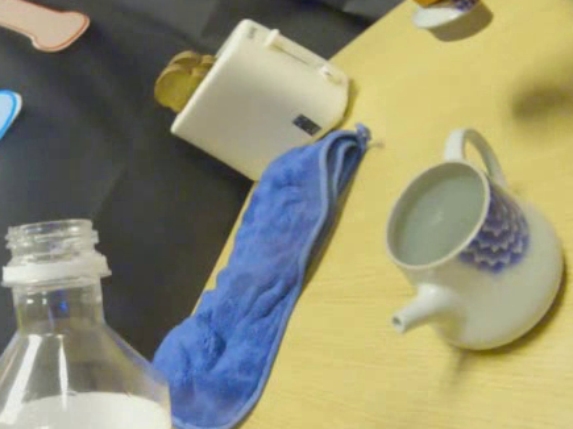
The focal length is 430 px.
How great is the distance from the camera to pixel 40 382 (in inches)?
3.06

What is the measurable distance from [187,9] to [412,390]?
1.898 ft

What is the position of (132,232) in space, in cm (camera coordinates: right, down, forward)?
(-18.0, 2.3, 46.8)

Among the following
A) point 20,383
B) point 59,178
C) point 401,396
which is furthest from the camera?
point 59,178

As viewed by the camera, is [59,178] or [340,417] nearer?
[340,417]

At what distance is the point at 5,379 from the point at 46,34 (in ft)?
1.816

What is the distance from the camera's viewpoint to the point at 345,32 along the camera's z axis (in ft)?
2.086

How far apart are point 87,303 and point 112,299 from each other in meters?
0.383

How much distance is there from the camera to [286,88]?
0.508m

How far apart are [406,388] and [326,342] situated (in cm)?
10.1

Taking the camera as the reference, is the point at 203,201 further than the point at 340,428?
Yes

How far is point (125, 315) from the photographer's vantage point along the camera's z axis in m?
0.441

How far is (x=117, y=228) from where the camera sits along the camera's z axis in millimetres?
459

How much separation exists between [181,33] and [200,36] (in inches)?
1.13

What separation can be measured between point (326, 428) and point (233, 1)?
0.600 meters

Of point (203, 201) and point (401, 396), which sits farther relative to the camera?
point (203, 201)

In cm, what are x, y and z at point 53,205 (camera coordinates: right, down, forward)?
(-25.8, -1.8, 42.3)

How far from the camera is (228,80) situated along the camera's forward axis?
49.7 cm

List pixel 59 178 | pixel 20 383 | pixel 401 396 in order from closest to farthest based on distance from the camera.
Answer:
1. pixel 20 383
2. pixel 401 396
3. pixel 59 178

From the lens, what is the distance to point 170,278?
0.482 meters

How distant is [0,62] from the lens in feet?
1.414

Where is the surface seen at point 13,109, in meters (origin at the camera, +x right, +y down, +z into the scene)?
(-0.306, -0.162, 0.423)

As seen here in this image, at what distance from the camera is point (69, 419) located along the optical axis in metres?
0.075
